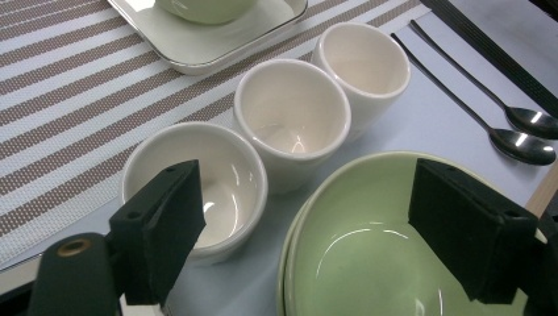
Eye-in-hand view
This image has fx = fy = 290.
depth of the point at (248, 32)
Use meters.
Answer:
Around 0.254 meters.
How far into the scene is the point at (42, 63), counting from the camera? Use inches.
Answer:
Around 8.1 inches.
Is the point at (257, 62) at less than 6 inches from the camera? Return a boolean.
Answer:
False
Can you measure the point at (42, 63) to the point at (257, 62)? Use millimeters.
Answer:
Around 159 millimeters.
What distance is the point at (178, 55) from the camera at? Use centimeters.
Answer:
Around 22.9 centimeters.
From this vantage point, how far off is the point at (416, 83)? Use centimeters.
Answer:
Around 27.7 centimeters.
